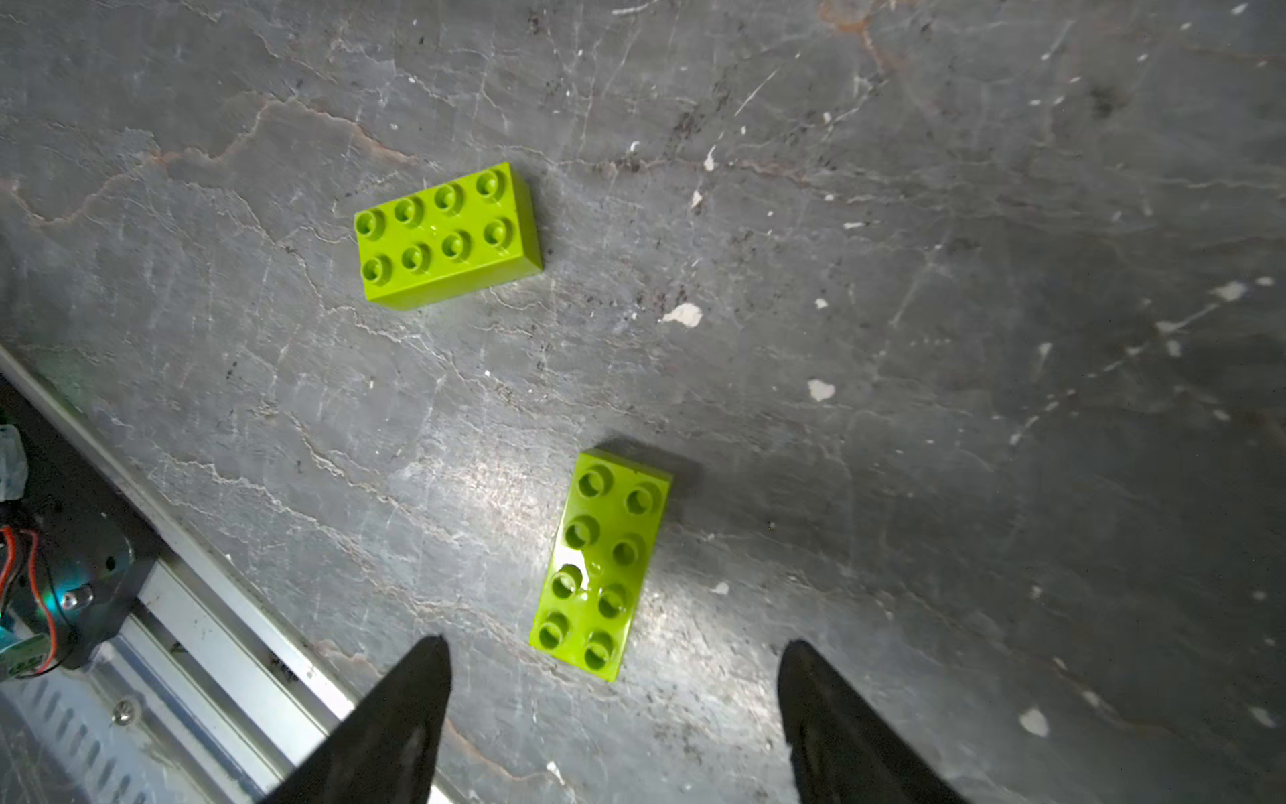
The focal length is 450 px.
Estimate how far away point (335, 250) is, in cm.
19.2
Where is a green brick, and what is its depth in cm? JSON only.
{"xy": [601, 564], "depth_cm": 14.4}
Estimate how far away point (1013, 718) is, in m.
0.137
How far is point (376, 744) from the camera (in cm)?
6.8
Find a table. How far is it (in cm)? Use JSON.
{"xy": [974, 348], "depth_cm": 14.1}
